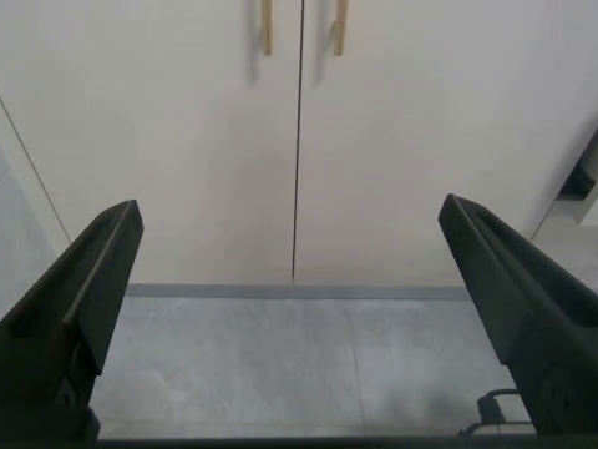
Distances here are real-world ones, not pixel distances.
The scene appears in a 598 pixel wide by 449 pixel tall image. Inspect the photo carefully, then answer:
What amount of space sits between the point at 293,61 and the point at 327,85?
5.2 cm

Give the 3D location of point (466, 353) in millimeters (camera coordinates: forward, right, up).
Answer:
(798, 320, -250)

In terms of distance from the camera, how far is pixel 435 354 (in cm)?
79.1

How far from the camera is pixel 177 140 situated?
1.787 ft

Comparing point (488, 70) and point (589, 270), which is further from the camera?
point (589, 270)

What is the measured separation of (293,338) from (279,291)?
0.343ft

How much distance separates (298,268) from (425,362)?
0.30 metres

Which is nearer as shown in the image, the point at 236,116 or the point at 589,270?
the point at 236,116

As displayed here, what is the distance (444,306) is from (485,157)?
0.39 meters

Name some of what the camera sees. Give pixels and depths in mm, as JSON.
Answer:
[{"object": "cabinet doors", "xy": [308, 112], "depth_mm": 530}]

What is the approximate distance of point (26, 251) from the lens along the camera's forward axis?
1.951 feet

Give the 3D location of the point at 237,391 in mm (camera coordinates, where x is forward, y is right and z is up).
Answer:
(716, -116, -305)

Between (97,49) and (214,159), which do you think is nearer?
(97,49)

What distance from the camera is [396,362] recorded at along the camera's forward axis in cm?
77.5

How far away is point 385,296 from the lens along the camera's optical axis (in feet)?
2.86

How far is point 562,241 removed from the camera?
0.72m

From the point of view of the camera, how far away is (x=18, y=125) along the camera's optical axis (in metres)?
0.51

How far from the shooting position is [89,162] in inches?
22.06
